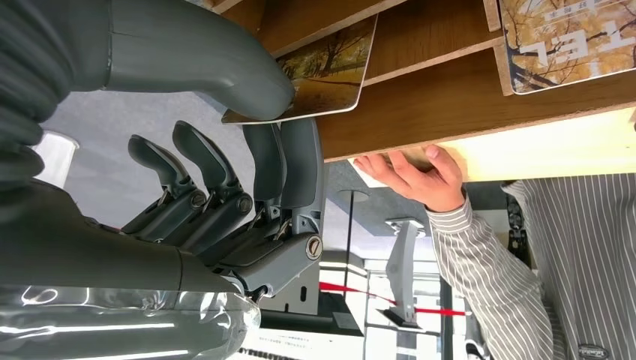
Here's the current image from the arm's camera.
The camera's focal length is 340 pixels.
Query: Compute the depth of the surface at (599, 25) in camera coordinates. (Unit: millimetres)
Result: 78 mm.
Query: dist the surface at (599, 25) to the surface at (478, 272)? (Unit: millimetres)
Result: 451 mm.
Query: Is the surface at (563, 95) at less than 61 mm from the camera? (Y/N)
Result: N.
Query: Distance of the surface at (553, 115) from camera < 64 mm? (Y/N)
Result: N.
